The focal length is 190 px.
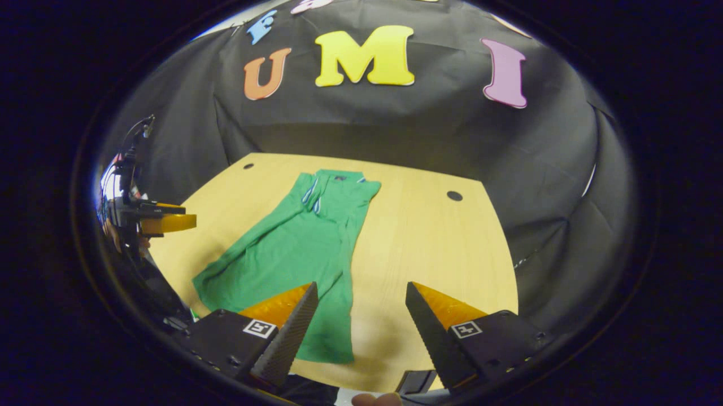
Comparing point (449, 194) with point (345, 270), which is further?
point (449, 194)

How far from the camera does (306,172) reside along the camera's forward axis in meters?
0.634

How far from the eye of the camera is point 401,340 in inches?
8.40

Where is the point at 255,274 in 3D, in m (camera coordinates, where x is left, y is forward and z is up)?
(0.217, 0.294, -0.154)

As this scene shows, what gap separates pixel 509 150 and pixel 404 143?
391 millimetres

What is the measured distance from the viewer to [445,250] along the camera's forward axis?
1.197 ft

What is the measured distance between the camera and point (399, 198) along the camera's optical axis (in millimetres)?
519

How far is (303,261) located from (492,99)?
0.714 metres

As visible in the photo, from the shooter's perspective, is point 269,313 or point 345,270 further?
point 345,270

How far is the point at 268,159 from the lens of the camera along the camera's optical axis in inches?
29.22

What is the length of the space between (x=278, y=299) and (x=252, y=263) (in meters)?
0.276

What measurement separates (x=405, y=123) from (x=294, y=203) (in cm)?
45.1

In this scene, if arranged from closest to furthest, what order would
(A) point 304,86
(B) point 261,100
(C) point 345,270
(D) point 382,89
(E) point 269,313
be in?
1. (E) point 269,313
2. (C) point 345,270
3. (D) point 382,89
4. (A) point 304,86
5. (B) point 261,100

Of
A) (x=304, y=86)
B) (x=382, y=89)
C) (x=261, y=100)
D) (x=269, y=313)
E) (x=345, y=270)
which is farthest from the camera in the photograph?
(x=261, y=100)

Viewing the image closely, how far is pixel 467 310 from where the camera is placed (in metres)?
0.083

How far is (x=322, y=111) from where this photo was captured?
567 millimetres

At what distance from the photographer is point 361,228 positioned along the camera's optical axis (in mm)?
425

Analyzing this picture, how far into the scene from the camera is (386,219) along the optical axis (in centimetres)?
44.8

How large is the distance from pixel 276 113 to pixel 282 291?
2.452ft

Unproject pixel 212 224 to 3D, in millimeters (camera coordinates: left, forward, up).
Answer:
(461, 405, -57)

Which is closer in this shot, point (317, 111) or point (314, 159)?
point (317, 111)

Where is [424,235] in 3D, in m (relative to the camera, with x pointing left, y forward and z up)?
(-0.144, 0.404, -0.074)

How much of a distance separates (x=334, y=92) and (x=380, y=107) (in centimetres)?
18.3
